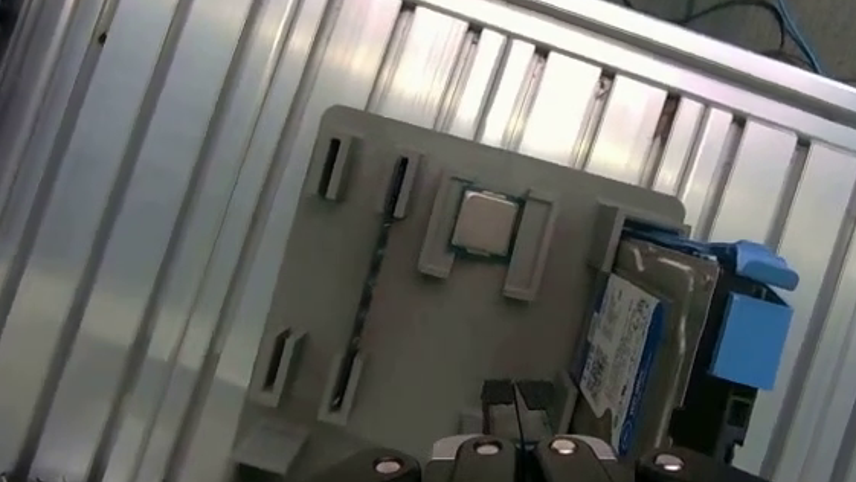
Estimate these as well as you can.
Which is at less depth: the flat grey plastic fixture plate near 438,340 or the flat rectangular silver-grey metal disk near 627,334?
flat rectangular silver-grey metal disk

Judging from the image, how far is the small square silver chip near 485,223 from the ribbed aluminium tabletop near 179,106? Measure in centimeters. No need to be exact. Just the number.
18

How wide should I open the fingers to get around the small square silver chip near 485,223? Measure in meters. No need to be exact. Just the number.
0.03

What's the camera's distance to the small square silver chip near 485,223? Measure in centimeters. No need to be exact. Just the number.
32

